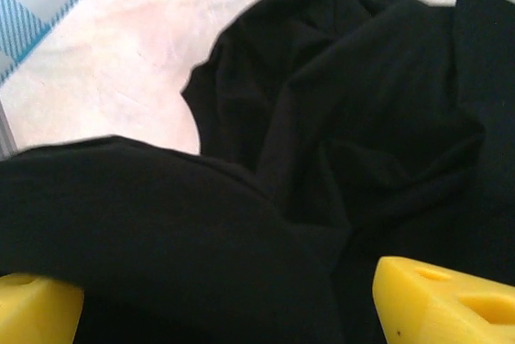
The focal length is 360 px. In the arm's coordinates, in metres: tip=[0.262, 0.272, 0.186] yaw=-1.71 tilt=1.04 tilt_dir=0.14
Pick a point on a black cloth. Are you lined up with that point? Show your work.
Black cloth: at (355, 106)
Going straight down, the gripper lands at: (226, 278)
Gap right in the image ≈ 0.036 m
Gap up in the image ≈ 0.121 m
Image right, in the arm's axes = (cos(yaw), sin(yaw)) = (cos(-1.71), sin(-1.71)) = (-0.139, -0.990)
Image up, in the arm's axes = (-sin(yaw), cos(yaw)) = (0.990, -0.139)
Move = gap right · image right + gap up · image up = 0.036 · (-0.139, -0.990) + 0.121 · (0.990, -0.139) = (0.115, -0.052) m
New position = tip + move = (0.262, 0.272) + (0.115, -0.052) = (0.377, 0.220) m
Length of the move = √(0.115² + (-0.052)²) = 0.126 m
Lined up (within 0.02 m)? 0.126 ≥ 0.02, so no
